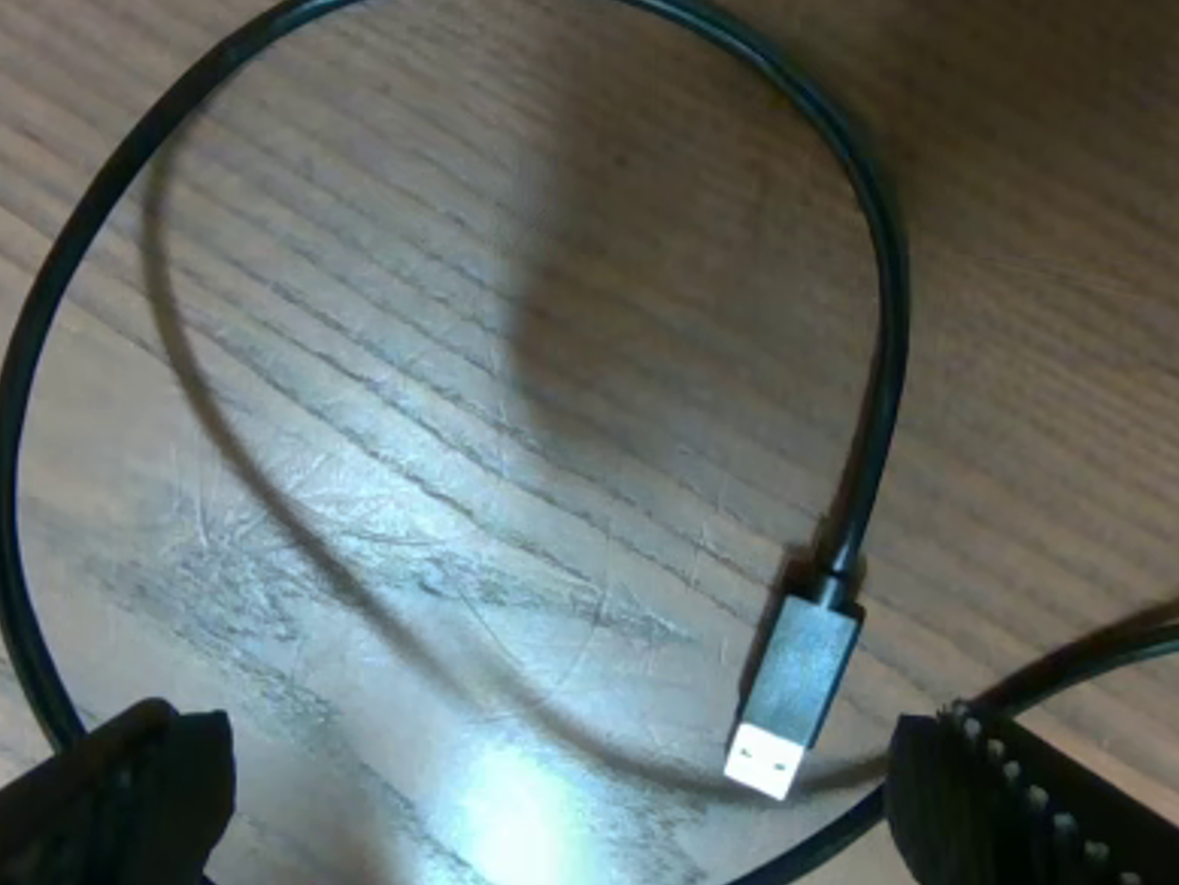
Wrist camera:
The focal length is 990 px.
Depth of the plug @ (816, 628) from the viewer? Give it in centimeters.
Approximately 17.2 cm.
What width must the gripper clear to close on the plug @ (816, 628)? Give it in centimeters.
Approximately 1.4 cm.
